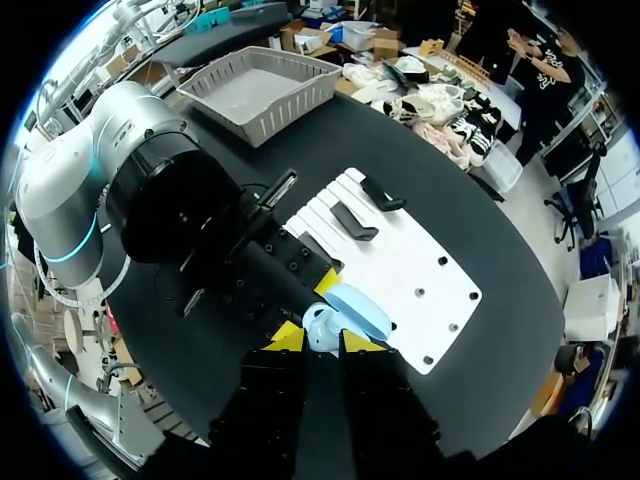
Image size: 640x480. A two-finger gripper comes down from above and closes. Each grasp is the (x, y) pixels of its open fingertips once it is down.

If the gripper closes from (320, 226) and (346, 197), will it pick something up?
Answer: Yes

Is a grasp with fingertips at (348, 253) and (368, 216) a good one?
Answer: Yes

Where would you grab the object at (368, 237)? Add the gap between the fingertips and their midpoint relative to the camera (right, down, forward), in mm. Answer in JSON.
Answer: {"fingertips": [[339, 237], [360, 217]], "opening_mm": 42, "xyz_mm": [35, -32, 280]}

